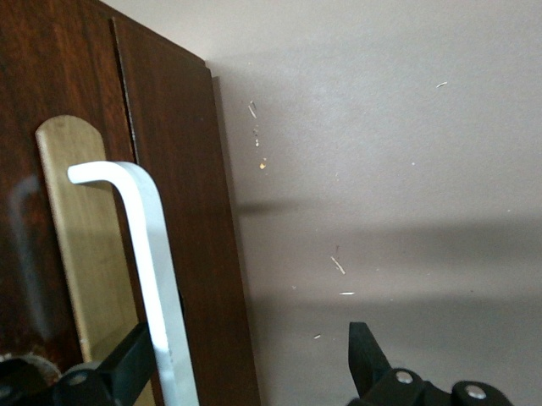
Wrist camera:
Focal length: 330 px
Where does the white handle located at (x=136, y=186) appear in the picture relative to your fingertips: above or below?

above

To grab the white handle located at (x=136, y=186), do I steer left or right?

left

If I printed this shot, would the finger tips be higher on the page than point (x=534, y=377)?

yes

